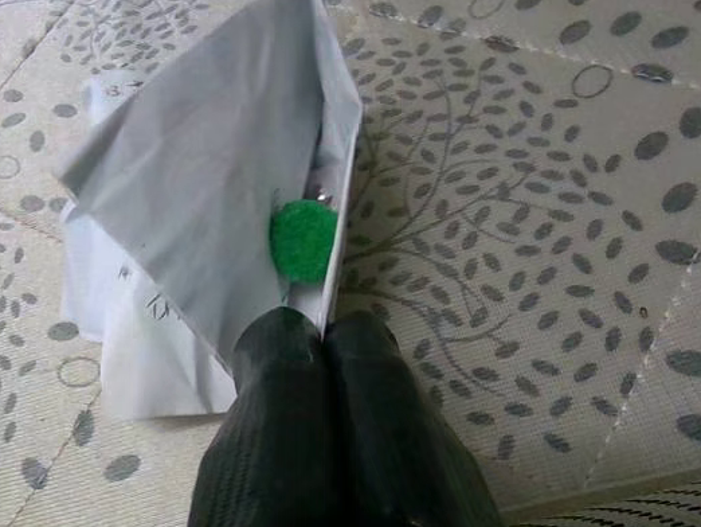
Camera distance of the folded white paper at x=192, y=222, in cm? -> Estimated at 11.3 centimetres.
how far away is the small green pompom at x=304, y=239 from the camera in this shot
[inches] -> Roughly 5.0 inches.
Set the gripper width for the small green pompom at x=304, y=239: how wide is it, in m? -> It's about 0.015 metres across.
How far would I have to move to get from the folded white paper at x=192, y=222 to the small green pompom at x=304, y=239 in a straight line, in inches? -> approx 1.1 inches
